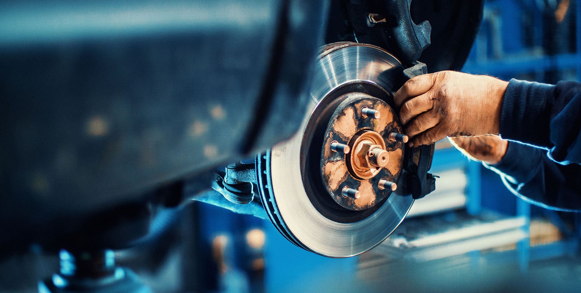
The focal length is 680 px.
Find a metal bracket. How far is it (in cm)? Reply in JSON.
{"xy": [419, 154], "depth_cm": 102.0}
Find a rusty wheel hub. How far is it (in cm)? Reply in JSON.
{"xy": [361, 152], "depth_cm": 91.6}
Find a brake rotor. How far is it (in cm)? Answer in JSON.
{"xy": [340, 157], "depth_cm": 90.9}
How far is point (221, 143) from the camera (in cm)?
60.0
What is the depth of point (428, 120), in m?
0.99
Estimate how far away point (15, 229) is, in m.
0.54
